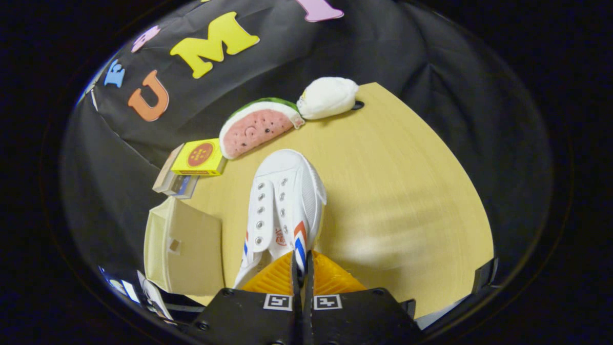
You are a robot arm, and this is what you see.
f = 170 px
If I'm looking through this camera, how far away is point (317, 163)?
393 mm
In this picture, how far from the camera is the smaller carton @ (169, 181)?
531 mm
the depth at the watermelon-slice plush @ (257, 127)?
470 mm
Depth estimate for the wooden table @ (401, 196), please.
263 mm
What is the depth separation between point (354, 288) and the cream storage box @ (183, 247), the farther of the two?
163 mm
Which of the yellow box @ (199, 157) and the white plush @ (327, 97) is the camera farther from?
the yellow box
Which object, point (230, 191) or point (322, 76), has more distance to the camera?
point (322, 76)
Measure how far point (322, 76) and point (435, 248) are from each other.
767 mm
